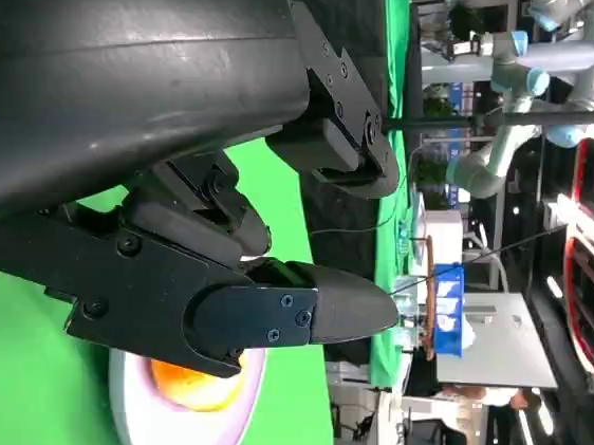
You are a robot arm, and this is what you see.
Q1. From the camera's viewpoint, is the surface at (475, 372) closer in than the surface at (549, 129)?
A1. yes

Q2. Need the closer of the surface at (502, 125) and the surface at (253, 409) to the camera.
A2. surface at (253, 409)

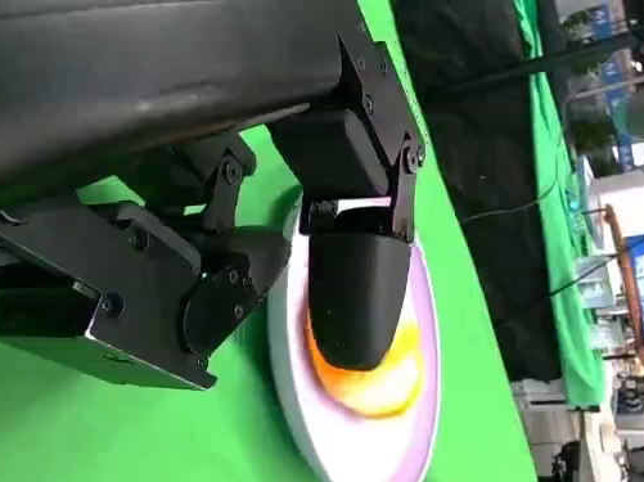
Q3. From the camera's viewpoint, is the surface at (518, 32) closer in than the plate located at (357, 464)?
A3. no

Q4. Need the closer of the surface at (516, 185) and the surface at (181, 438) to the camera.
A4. surface at (181, 438)

